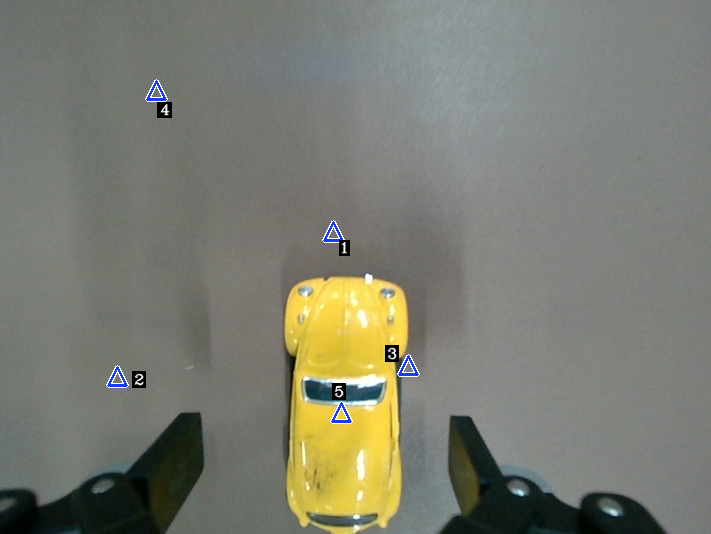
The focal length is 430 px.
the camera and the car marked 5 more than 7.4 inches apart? no
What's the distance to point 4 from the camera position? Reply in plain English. Somewhere near 7 inches.
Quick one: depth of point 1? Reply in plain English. Somewhere near 7 inches.
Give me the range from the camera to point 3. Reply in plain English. 7 inches or so.
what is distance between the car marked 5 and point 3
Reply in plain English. Straight line: 2 inches.
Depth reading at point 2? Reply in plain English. 7 inches or so.
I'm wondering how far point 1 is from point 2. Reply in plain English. Approximately 4 inches.
